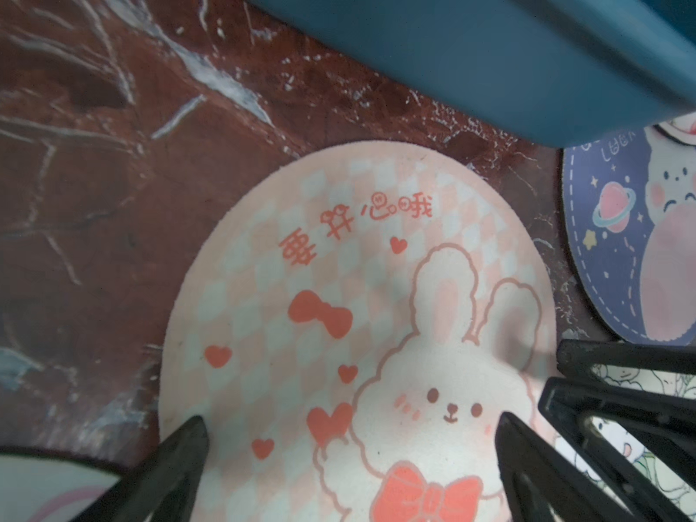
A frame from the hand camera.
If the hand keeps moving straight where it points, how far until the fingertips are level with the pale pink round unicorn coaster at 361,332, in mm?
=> The pale pink round unicorn coaster at 361,332: 30 mm.
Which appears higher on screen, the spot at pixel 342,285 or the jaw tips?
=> In the image, the spot at pixel 342,285 appears higher than the jaw tips.
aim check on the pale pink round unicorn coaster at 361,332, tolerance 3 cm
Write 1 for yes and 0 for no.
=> 1
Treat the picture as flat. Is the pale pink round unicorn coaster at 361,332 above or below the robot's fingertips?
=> The pale pink round unicorn coaster at 361,332 appears above the robot's fingertips in the picture.
